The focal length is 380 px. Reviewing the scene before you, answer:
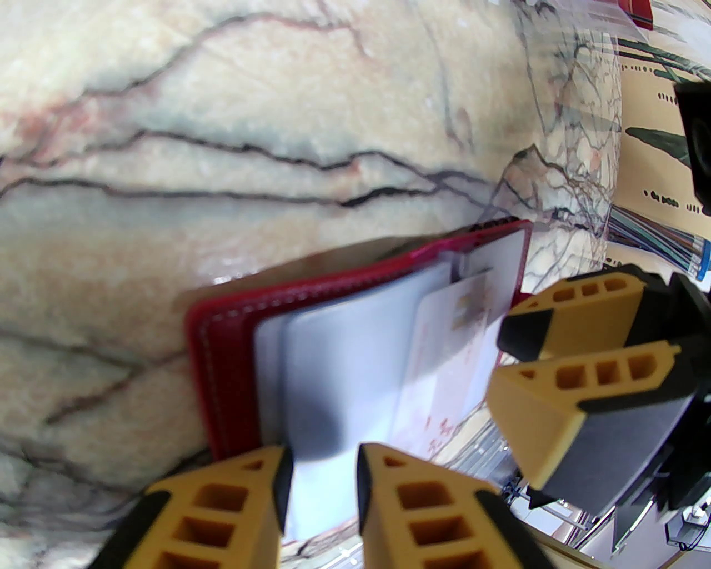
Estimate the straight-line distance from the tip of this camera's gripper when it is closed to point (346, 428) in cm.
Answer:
1.3

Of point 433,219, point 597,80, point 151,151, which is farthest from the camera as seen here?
point 597,80

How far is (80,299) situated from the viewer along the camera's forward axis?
52 mm

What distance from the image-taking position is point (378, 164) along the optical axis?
0.280ft

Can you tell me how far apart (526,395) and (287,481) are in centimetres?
6.9

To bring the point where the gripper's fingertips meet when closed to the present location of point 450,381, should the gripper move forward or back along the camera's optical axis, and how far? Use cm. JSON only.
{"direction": "forward", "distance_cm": 3.8}

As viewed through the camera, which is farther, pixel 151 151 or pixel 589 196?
pixel 589 196

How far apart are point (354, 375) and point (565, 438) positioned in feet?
0.199

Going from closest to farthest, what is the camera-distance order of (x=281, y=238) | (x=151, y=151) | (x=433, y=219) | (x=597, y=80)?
(x=151, y=151) → (x=281, y=238) → (x=433, y=219) → (x=597, y=80)

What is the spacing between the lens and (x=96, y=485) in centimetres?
6.1

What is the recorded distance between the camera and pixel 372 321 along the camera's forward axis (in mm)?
87

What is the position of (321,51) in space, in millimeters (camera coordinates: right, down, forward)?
(0, -45, 65)

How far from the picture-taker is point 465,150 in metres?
0.108

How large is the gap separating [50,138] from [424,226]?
0.311 feet

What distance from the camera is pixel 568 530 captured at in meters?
3.238

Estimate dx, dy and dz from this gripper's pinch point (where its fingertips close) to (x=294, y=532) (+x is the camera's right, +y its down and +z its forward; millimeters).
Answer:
(-4, 42, 11)

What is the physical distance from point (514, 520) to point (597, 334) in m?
0.095

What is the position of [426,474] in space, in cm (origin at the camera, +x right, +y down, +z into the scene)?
(2.3, 4.3, 6.9)

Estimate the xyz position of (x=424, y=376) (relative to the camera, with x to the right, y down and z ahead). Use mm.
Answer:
(33, 33, 114)

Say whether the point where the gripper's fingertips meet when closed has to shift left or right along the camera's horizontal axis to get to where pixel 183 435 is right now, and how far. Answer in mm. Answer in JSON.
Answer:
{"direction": "left", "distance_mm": 26}

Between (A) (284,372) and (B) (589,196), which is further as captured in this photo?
(B) (589,196)

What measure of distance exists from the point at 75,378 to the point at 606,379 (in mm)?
129

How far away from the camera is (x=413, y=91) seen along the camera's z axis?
8.5 cm

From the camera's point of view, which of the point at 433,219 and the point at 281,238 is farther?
the point at 433,219

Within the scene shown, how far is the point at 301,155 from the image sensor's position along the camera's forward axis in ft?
0.234

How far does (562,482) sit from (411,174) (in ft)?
0.333

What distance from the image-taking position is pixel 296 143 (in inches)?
2.74
